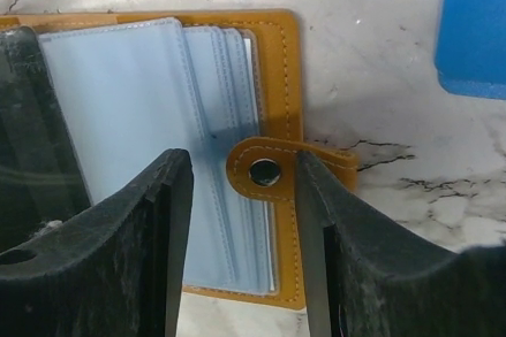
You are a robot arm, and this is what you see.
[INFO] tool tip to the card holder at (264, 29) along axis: 0.03m
